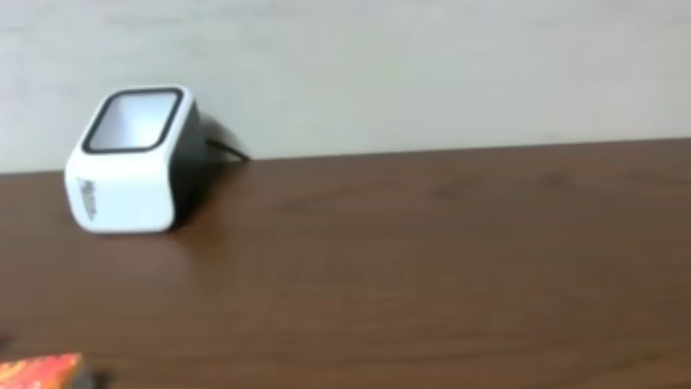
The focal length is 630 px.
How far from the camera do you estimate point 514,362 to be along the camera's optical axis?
32.9cm

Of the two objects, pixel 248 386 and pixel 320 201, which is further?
pixel 320 201

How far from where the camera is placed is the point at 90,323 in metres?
0.415

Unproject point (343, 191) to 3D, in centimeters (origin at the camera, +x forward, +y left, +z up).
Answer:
(54.3, 0.0, 0.2)

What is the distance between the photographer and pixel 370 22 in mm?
558

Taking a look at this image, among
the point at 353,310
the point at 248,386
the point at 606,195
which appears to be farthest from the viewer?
the point at 606,195

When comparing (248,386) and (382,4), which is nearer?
(248,386)

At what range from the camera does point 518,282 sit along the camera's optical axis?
392mm

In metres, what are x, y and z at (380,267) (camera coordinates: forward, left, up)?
(0.430, -0.025, -0.050)

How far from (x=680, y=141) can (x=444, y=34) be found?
23.3 centimetres

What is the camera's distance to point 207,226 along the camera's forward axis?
515mm

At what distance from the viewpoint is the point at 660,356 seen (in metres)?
0.316

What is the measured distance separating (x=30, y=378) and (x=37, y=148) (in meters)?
0.385

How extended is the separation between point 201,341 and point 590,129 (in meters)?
0.394

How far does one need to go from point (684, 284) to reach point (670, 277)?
0.036 feet

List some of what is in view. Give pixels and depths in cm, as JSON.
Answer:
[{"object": "scanner", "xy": [129, 160], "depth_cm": 49.9}]

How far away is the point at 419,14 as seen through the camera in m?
0.550

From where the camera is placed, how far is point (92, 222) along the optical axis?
1.698 feet
